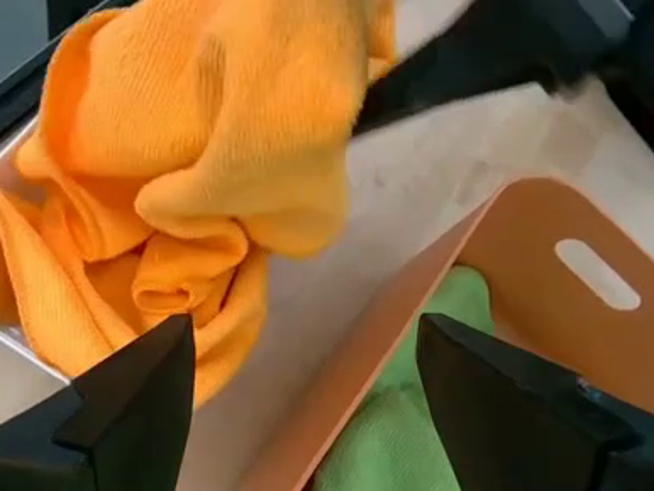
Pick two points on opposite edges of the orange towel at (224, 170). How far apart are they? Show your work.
True span ≈ 11.8 cm
Edges: (56, 52), (328, 243)
Apparent span = √((328 − 56)² + (243 − 52)²) = 332 px
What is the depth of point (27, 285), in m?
0.229
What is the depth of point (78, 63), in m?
0.193
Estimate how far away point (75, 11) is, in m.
0.765
